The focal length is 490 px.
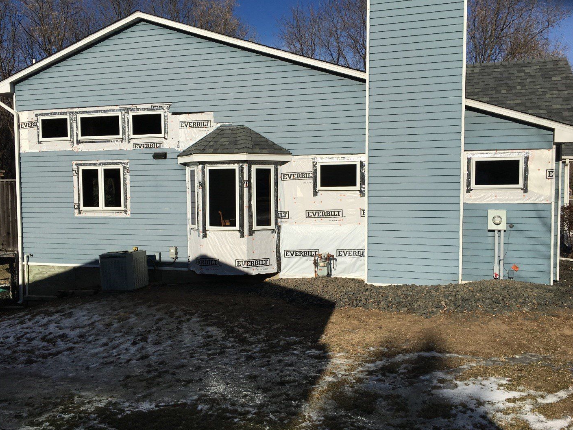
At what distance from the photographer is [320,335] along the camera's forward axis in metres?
7.68

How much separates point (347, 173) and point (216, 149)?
10.0ft

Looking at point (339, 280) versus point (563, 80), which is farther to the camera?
point (563, 80)

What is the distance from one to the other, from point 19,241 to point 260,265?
6.93 meters

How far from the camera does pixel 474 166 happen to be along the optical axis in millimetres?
10143

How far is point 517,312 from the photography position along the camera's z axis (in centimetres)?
810

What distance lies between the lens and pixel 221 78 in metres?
11.7

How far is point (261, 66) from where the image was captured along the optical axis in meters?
11.5

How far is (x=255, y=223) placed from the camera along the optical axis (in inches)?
440

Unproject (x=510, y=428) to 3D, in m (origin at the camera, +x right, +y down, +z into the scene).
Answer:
(2.08, 1.98, 4.51)

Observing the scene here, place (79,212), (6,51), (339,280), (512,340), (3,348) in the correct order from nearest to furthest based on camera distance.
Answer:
(512,340)
(3,348)
(339,280)
(79,212)
(6,51)

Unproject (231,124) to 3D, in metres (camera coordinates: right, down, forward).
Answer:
(-1.34, -2.18, 11.77)

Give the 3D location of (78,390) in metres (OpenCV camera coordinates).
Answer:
(-2.66, 2.24, 6.23)

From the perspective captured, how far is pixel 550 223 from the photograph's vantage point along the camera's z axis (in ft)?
31.9

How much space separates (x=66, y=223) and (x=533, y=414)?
11712mm

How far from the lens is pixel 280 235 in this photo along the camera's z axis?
1151 centimetres

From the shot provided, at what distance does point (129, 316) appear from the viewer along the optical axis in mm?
9416

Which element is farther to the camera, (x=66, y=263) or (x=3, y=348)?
(x=66, y=263)

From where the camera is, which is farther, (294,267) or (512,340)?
(294,267)

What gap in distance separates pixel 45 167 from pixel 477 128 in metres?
10.8

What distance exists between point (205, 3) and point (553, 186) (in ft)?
98.7

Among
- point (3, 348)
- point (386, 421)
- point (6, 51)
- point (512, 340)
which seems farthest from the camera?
point (6, 51)

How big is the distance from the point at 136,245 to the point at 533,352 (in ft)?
30.9
